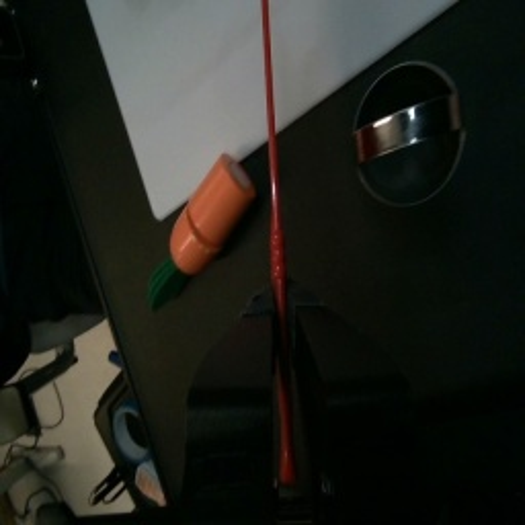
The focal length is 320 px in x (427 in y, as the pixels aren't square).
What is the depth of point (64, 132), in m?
0.33
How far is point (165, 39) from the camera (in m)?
0.26
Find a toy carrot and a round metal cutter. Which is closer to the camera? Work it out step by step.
Toy carrot: pixel (210, 218), depth ≈ 23.2 cm
Round metal cutter: pixel (411, 134), depth ≈ 13.4 cm
Compare the depths: 13.4 < 23.2
Closer: round metal cutter
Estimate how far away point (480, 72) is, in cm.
17.4
